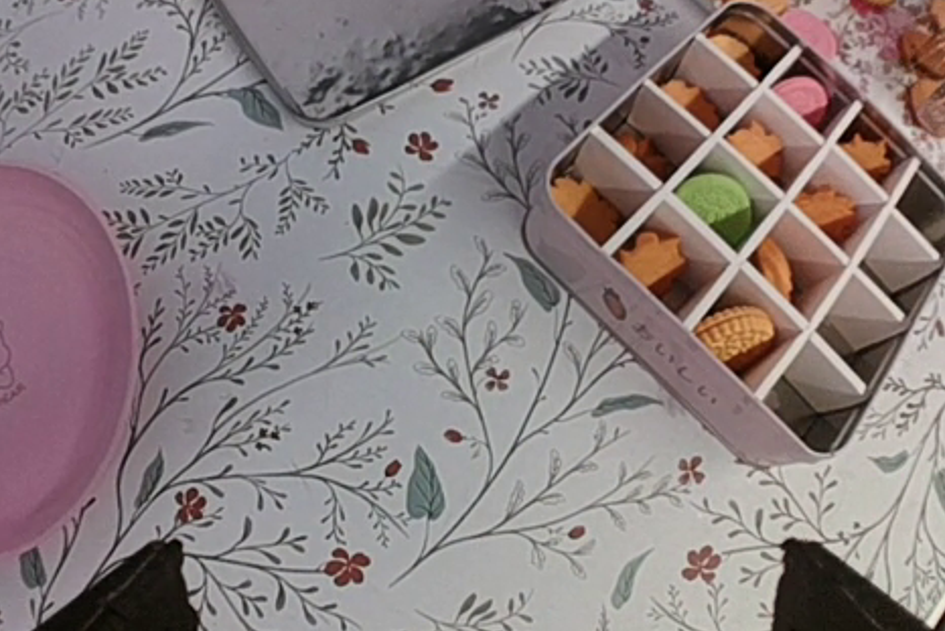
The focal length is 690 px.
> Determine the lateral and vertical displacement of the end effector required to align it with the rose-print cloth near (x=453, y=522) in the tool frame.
The in-plane displacement from the gripper axis to the rose-print cloth near (x=453, y=522) amounts to 1.3 cm left and 14.9 cm down.
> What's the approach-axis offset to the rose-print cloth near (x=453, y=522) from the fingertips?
I'd say 14.4 cm.
